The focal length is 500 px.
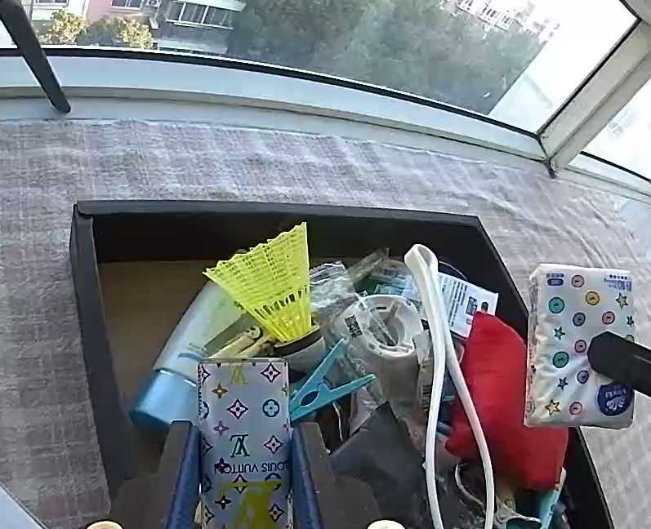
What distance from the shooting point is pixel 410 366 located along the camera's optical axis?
30.9 centimetres

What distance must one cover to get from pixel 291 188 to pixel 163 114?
0.131 m

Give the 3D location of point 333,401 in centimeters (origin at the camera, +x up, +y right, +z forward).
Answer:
(-7.3, 0.5, 26.4)

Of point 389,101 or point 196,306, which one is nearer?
point 196,306

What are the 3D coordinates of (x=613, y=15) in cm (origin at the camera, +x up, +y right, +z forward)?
(36.5, 43.1, 58.0)

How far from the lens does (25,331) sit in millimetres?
249

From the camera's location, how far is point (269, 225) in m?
0.339

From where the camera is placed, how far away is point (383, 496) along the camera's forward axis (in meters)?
0.228

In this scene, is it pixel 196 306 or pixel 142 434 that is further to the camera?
pixel 196 306

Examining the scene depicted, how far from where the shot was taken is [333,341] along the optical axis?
0.294m

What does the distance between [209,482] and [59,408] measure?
17.0cm

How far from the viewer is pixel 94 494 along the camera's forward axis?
0.719ft

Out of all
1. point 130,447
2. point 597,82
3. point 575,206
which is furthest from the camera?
point 575,206

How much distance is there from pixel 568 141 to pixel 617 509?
570 mm

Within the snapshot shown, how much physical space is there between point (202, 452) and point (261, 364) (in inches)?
1.06

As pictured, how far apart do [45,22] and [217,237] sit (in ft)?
0.824

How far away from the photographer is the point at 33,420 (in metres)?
0.224

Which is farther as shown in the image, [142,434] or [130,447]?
[142,434]

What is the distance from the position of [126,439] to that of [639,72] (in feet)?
2.708

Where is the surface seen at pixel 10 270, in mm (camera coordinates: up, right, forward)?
(-1, -192, 265)

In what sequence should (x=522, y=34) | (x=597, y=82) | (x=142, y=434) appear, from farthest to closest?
(x=597, y=82) > (x=522, y=34) > (x=142, y=434)

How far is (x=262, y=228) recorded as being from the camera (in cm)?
33.7

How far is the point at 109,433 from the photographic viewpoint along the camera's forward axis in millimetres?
202
